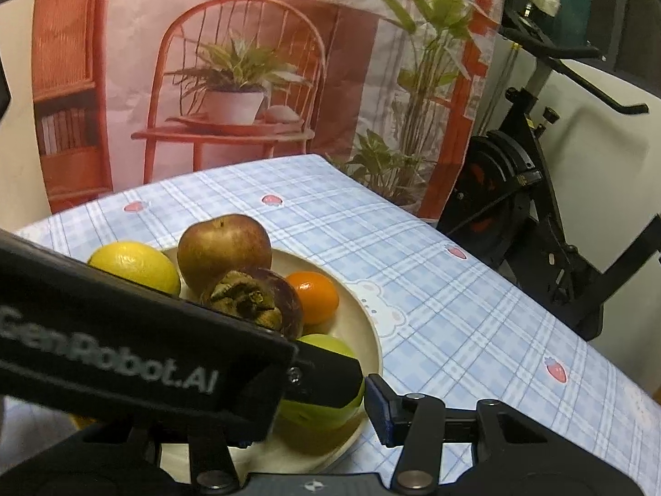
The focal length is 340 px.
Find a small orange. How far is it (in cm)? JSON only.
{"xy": [314, 295], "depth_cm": 21.9}
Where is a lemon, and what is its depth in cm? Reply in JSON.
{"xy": [134, 265], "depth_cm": 17.8}
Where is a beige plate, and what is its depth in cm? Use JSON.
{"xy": [355, 315], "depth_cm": 22.4}
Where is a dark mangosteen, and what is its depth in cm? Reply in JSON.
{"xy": [257, 297], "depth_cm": 16.6}
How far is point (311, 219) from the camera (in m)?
0.368
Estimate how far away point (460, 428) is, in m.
0.087
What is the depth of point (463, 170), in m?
1.090
